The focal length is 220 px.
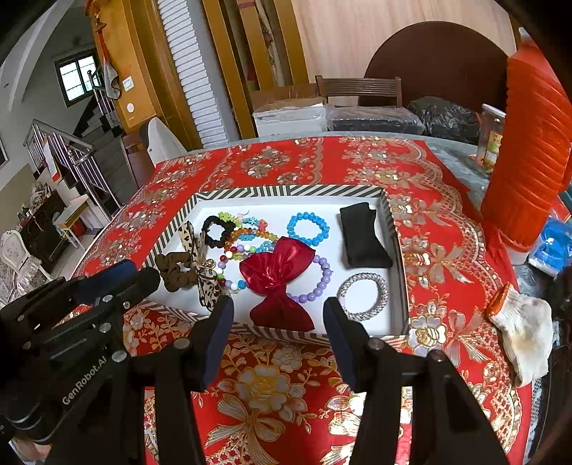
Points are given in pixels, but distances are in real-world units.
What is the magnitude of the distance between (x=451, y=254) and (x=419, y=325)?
12.2 cm

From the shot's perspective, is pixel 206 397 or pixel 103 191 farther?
pixel 103 191

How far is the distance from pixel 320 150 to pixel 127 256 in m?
0.506

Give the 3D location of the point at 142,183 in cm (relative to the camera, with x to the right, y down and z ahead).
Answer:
(-92.7, -42.1, 126.7)

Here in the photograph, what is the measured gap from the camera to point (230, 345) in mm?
215

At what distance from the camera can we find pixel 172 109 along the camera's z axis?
1.015 meters

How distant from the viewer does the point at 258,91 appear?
35.72 inches

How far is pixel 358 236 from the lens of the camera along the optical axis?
0.242 m

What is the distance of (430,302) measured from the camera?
0.196 meters

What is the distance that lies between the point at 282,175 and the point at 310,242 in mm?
215

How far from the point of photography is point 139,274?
0.125m

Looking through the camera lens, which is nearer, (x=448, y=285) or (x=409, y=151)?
(x=448, y=285)

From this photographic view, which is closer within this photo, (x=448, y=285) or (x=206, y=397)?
(x=206, y=397)

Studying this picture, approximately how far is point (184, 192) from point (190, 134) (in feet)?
2.984

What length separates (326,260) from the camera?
10.32 inches

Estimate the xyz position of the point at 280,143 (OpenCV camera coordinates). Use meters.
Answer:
(0.011, -0.287, 0.578)

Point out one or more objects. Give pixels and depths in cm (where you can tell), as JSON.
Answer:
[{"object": "blue bead bracelet", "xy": [308, 229]}, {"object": "striped-rim white tray", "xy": [286, 191], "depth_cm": 34.4}, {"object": "black pouch", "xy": [361, 240], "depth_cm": 23.6}, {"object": "silver bangle", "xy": [363, 296]}, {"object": "tall orange ribbed jug", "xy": [529, 150]}, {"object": "red bow", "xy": [277, 283], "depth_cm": 22.7}]

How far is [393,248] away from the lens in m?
0.233
